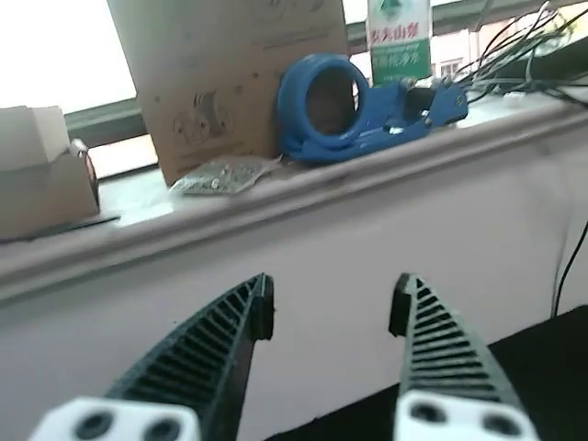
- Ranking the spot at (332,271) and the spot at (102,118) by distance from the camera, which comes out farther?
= spot at (102,118)
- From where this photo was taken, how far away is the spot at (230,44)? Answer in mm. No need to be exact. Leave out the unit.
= 420
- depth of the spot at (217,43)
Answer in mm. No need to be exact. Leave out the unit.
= 417
